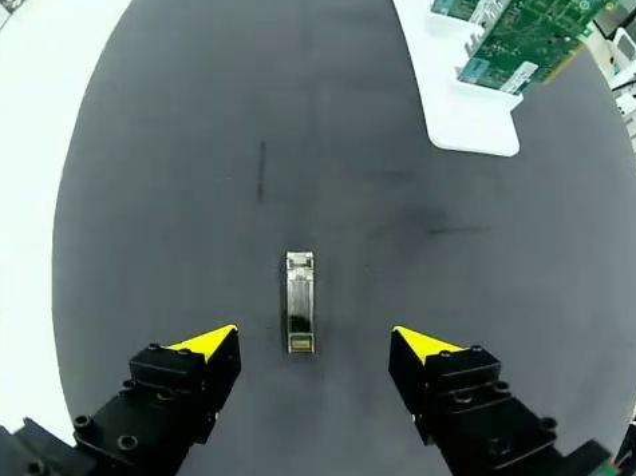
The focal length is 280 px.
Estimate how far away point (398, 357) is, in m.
0.098
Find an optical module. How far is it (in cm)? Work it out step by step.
Location: (300, 304)
Endpoints: (298, 251), (300, 352)
Span in pixels = sqrt((300 - 298)^2 + (352 - 251)^2) = 101 px
Actual span: about 5.7 cm
Distance = focal length * actual span / span in pixels = 280 * 5.7 / 101 = 15.8 cm
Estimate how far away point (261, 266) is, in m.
0.157
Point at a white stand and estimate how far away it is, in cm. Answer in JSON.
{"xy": [461, 116], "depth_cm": 17.8}
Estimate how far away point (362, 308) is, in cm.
15.4
